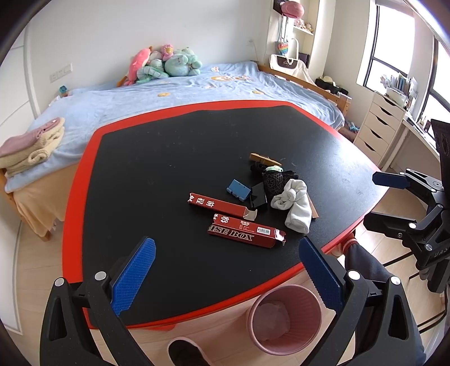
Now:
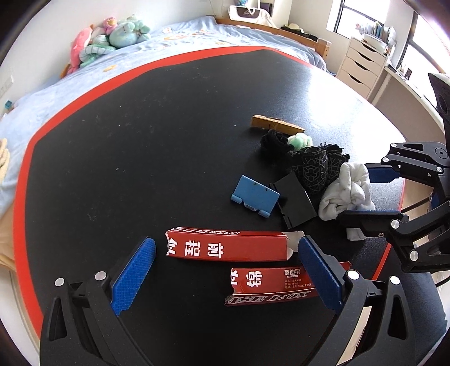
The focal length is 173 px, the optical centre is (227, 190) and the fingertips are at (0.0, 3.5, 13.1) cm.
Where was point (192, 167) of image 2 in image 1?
[211, 173]
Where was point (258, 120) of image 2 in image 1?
[254, 156]
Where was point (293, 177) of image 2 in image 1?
[261, 184]
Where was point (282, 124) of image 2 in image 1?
[267, 160]
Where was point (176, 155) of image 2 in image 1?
[204, 165]
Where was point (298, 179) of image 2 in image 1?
[263, 185]
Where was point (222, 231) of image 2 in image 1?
[216, 198]
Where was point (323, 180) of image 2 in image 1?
[278, 188]
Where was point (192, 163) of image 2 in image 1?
[212, 170]
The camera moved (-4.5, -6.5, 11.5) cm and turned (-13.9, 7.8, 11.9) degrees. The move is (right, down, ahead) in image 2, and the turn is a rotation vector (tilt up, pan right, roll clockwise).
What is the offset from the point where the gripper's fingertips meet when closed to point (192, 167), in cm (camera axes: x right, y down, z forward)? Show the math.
Same point in image 1: (211, 173)
Lens distortion: small
With the camera's turn undone = (211, 173) rotated by (13.9, -7.8, -11.9) degrees = (177, 135)
Shift in y = 135 - 167 = -32 px
Pixels from centre = 135 - 190 = -55 px
Depth = (focal length * move down - pixels from centre * move ahead) / shift = (173 * (-6.5) - (-55) * 11.5) / (-32) = (-1124.5 - (-632.5)) / (-32) = -492 / (-32) = 15.4 cm
Right of the camera = (x - centre x) * depth / focal length = (192 - 227) * 15.4 / 173 = -3.1 cm
Down from the camera = (y - centre y) * depth / focal length = (167 - 190) * 15.4 / 173 = -2.0 cm
From the fingertips = (right, down, depth) - fingertips = (-3.1, -2.0, 15.4) - (0.0, 3.5, 13.1) = (-3.1, -5.5, 2.3) cm
Between the fingers? no
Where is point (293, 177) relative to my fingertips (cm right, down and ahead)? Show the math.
Same point in image 1: (261, 184)
Lens distortion: small
With the camera's turn undone = (261, 184) rotated by (13.9, -7.8, -11.9) degrees = (232, 137)
Shift in x = 232 - 293 = -61 px
Pixels from centre = 232 - 227 = 5 px
Depth = (focal length * move right - pixels from centre * move ahead) / shift = (173 * (-4.5) - 5 * 11.5) / (-61) = (-778.5 - 57.5) / (-61) = -836 / (-61) = 13.7 cm
Right of the camera ~ 5.6 cm
Down from the camera ~ -1.1 cm
From the fingertips = (right, down, depth) - fingertips = (5.6, -1.1, 13.7) - (0.0, 3.5, 13.1) = (5.6, -4.6, 0.6) cm
Between the fingers? no
